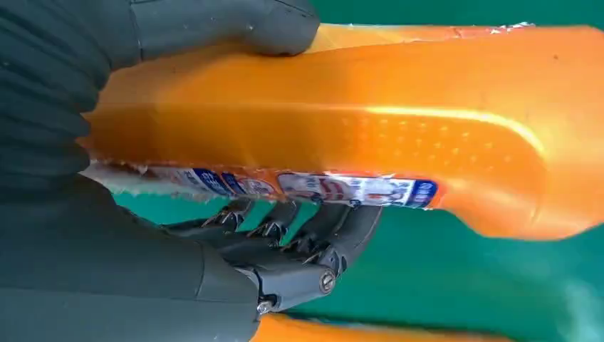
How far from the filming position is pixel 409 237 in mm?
205

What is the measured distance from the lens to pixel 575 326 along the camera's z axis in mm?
199

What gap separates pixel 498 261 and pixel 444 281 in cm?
3.9

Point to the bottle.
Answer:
(342,120)

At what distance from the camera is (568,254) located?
0.17 metres

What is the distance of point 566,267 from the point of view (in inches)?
7.01

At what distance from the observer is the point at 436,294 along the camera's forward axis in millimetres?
225

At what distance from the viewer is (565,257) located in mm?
175

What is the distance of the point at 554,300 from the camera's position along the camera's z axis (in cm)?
19.4

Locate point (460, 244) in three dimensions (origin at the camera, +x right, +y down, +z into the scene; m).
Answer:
(0.101, 0.046, 0.195)

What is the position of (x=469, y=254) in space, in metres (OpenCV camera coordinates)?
(0.107, 0.052, 0.196)

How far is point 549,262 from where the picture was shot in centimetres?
18.0

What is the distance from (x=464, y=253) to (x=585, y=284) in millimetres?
66

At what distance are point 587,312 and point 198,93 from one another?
0.26 meters
